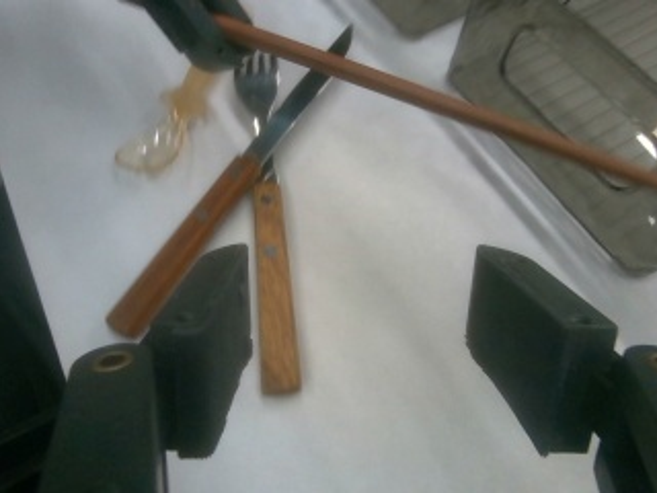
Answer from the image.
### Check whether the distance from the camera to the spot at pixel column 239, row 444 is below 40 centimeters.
yes

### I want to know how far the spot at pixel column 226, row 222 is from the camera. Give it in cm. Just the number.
22

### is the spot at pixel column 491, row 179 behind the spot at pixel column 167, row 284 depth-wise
yes

